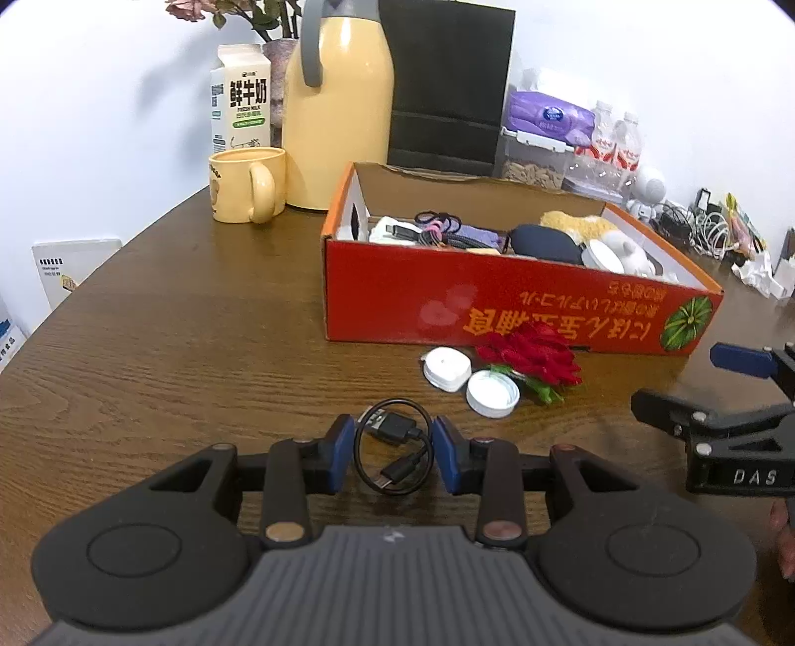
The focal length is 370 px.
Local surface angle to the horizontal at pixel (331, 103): 88 degrees
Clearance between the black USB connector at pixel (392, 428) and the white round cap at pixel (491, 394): 0.043 m
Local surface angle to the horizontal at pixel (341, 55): 74 degrees
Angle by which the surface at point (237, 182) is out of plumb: 0 degrees
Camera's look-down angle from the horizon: 36 degrees
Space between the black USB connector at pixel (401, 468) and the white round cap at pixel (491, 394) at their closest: 0.050 m
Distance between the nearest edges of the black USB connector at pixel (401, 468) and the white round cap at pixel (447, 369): 0.056 m
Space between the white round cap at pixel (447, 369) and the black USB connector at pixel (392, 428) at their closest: 0.045 m
